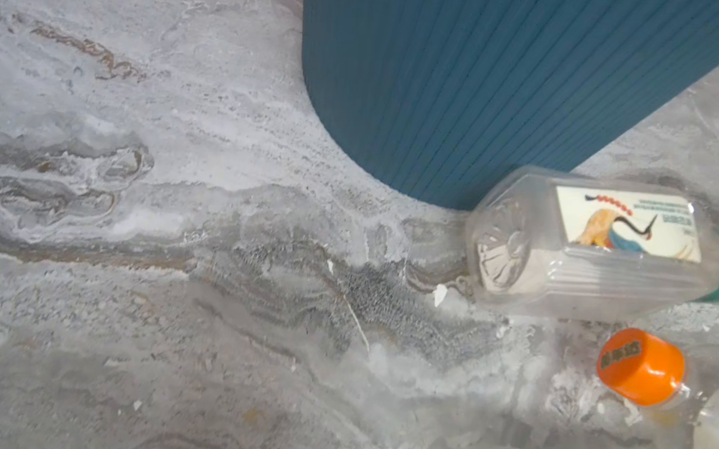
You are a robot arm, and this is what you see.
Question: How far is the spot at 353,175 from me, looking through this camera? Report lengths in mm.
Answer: 240 millimetres

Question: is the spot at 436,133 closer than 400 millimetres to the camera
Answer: yes

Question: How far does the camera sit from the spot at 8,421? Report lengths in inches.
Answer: 5.8 inches

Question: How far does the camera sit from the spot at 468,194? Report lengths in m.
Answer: 0.231 metres

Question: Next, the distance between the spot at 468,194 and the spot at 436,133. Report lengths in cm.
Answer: 5.1 centimetres

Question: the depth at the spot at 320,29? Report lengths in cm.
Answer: 20.9 centimetres

